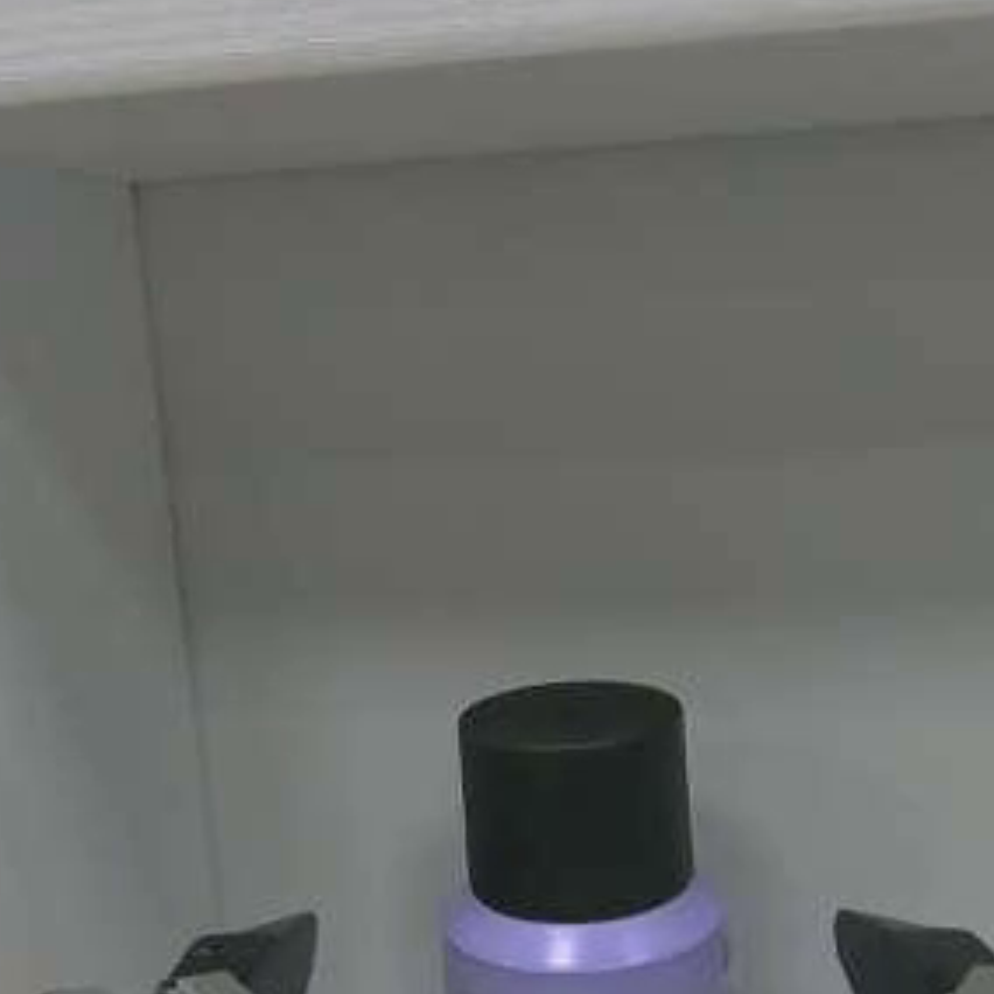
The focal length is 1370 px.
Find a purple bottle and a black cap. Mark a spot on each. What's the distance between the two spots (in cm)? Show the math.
Purple bottle: pixel (586, 957), depth: about 19.4 cm
Black cap: pixel (579, 792), depth: about 19.3 cm
Difference across the image: about 2.4 cm
Depth difference = 19.4 - 19.3 = 0.1 cm
Total distance = sqrt(difference across the image^2 + depth difference^2) = sqrt(2.4^2 + 0.1^2) = 2.4 cm
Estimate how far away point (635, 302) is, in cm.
23.9
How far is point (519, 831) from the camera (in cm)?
19.6
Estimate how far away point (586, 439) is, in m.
0.25
